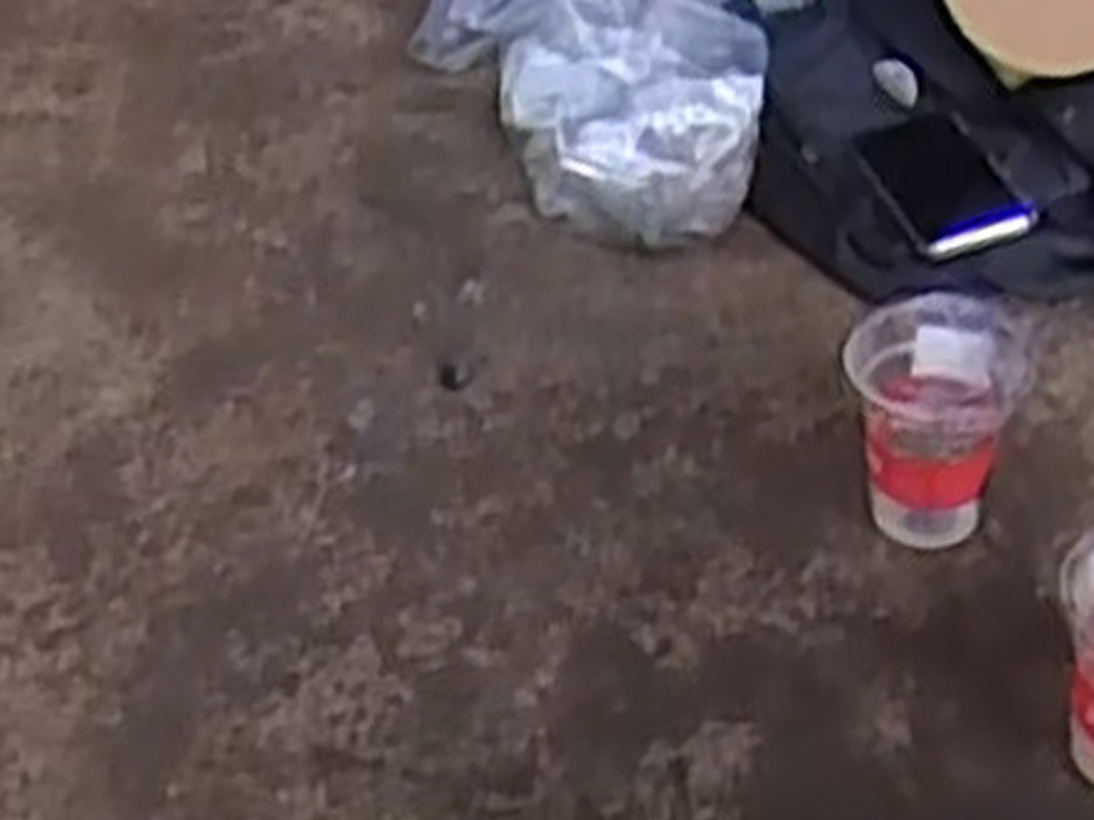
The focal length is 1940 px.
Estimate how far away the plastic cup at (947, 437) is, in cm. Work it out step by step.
Edges: (934, 292), (934, 551)
Real span ≈ 13.6 cm
Span in the image = 551 - 292 = 259 px
Depth = focal length × real span / span in the image = 1940 × 13.6 / 259 = 101.9 cm
